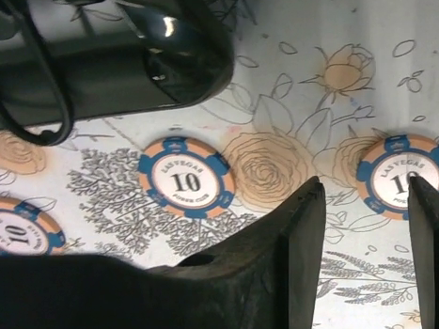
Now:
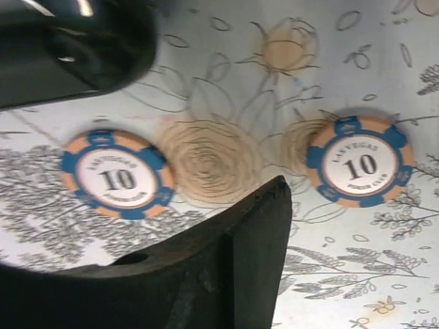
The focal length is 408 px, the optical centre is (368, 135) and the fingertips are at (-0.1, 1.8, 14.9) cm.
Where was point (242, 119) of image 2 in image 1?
[300, 133]
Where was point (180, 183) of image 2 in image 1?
[239, 188]
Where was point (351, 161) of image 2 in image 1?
[398, 177]
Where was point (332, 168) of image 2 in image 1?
[379, 182]
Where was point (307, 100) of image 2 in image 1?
[361, 118]
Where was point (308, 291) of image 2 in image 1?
[348, 296]
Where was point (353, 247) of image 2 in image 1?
[394, 257]
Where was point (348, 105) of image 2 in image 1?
[398, 125]
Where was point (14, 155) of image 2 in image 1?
[100, 155]
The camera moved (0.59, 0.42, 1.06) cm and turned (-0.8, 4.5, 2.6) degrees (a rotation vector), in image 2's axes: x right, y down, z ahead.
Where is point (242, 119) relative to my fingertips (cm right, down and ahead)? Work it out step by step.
Match in image 1: (300, 133)
Lens distortion: small
With the camera's turn undone = (300, 133) rotated by (0.8, -4.5, -2.6) degrees = (266, 131)
Shift in x = 266 - 242 = 24 px
Pixels from centre = 266 - 368 = -102 px
Depth = (focal length * move right - pixels from centre * move ahead) / shift = (408 * 0.59 - (-102) * 1.06) / 24 = (240.72 - (-108.12)) / 24 = 348.84 / 24 = 14.5 cm
Right of the camera = (x - centre x) * depth / focal length = (242 - 368) * 14.5 / 408 = -4.5 cm
Down from the camera = (y - centre y) * depth / focal length = (119 - 135) * 14.5 / 408 = -0.6 cm
Offset = (right, down, depth) - fingertips = (-4.5, -0.6, 14.5) - (-0.1, 1.8, 14.9) = (-4.4, -2.4, -0.4) cm
Between the fingers? no
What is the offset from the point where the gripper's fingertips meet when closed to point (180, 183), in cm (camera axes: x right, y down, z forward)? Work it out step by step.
Match in image 1: (239, 188)
Lens distortion: small
With the camera's turn undone = (239, 188) rotated by (0.8, -4.5, -2.6) degrees = (206, 190)
Shift in x = 206 - 180 = 26 px
Pixels from centre = 206 - 368 = -162 px
Depth = (focal length * move right - pixels from centre * move ahead) / shift = (408 * 0.59 - (-162) * 1.06) / 26 = (240.72 - (-171.72)) / 26 = 412.44 / 26 = 15.9 cm
Right of the camera = (x - centre x) * depth / focal length = (180 - 368) * 15.9 / 408 = -7.3 cm
Down from the camera = (y - centre y) * depth / focal length = (183 - 135) * 15.9 / 408 = 1.9 cm
Offset = (right, down, depth) - fingertips = (-7.3, 1.9, 15.9) - (-0.1, 1.8, 14.9) = (-7.2, 0.1, 1.0) cm
Between the fingers? no
